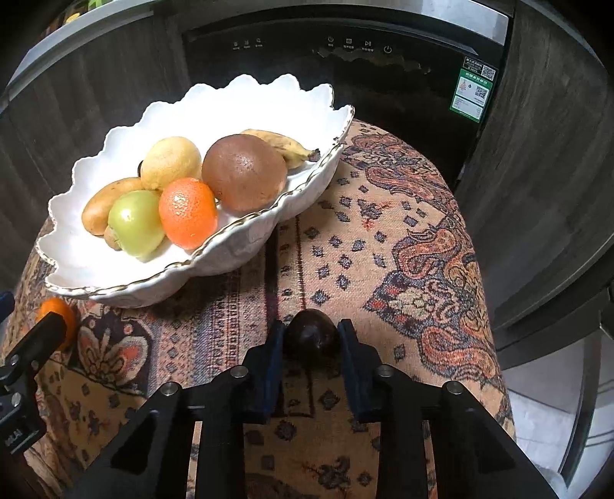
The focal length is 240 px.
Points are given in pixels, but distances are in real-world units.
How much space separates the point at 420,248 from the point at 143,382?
0.21 meters

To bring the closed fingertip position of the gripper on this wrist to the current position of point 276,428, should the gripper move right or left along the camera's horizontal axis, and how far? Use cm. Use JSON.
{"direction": "left", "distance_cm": 1.9}

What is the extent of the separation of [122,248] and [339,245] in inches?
6.23

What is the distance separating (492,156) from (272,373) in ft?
1.19

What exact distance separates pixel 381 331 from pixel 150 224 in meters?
0.16

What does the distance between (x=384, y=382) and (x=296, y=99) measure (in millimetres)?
237

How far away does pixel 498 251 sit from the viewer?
0.34 m

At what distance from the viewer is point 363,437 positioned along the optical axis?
96 millimetres

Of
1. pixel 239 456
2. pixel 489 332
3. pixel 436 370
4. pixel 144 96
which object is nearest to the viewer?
pixel 239 456

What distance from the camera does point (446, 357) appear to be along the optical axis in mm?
115

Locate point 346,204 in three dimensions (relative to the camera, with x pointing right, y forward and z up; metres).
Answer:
(0.029, 0.180, 0.047)

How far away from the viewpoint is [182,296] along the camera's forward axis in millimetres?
142

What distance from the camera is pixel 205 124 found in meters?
0.22

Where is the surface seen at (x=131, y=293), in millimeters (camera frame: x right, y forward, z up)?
(-73, 76, -11)

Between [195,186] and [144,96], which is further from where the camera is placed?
[144,96]

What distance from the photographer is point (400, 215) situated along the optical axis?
0.566 ft

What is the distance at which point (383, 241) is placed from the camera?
0.528 ft

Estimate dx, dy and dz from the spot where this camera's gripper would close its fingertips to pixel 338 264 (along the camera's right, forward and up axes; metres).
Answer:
(0.017, 0.023, 0.037)

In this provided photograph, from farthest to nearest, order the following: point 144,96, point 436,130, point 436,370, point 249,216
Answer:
1. point 144,96
2. point 436,130
3. point 436,370
4. point 249,216

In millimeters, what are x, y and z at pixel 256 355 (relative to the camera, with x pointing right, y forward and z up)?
(-21, 88, -36)

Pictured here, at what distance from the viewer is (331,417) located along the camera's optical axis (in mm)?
103

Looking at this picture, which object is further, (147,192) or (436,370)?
(147,192)

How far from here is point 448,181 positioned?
31.1 cm

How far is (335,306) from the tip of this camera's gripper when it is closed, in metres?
0.02

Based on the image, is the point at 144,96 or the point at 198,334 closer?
the point at 198,334

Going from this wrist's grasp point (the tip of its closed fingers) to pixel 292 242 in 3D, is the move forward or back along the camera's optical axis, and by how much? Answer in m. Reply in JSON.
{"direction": "forward", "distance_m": 0.032}
